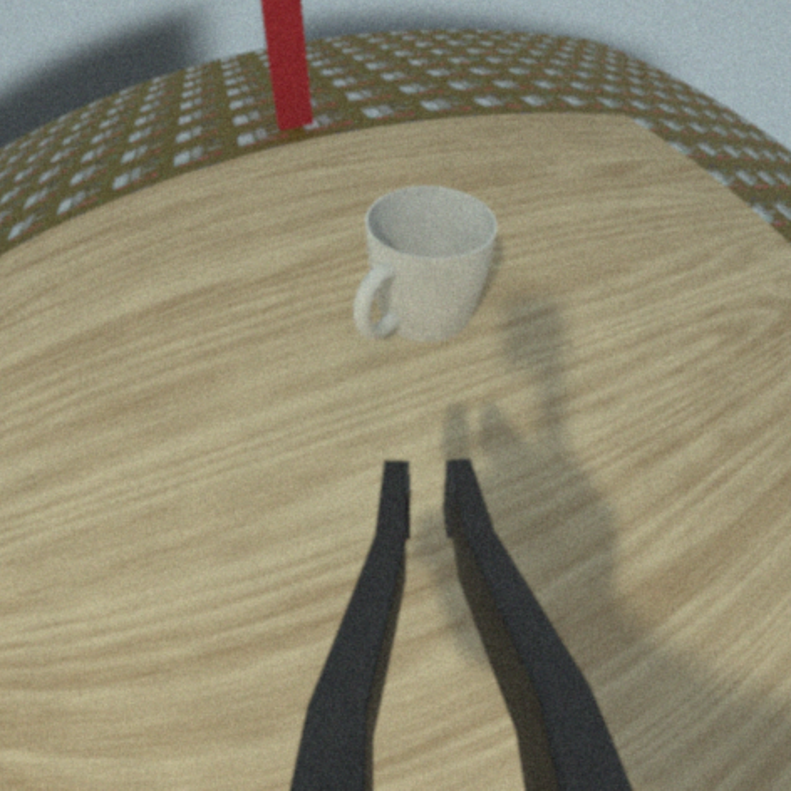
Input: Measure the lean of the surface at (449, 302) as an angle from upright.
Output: approx. 4°
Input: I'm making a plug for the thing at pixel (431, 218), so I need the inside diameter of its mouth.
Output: approx. 8 centimetres
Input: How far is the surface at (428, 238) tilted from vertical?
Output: approx. 5°
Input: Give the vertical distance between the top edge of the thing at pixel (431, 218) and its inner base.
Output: approx. 7 centimetres
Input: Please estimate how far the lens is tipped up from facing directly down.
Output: approx. 33°
